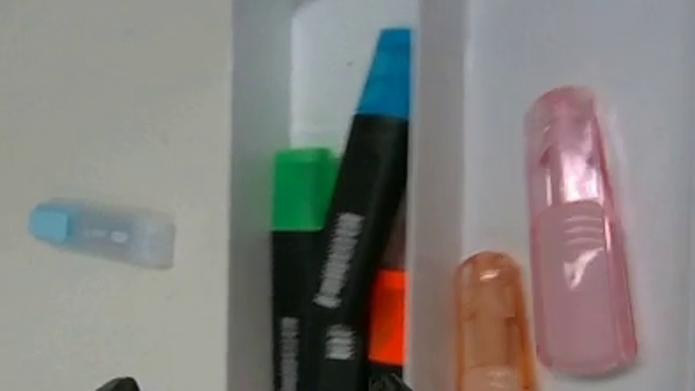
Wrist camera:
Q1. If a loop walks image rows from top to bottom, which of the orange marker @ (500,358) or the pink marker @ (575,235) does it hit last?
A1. the orange marker

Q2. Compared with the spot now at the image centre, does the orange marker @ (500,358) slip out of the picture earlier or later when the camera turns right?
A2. later

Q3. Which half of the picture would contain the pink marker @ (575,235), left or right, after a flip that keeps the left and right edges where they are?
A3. right

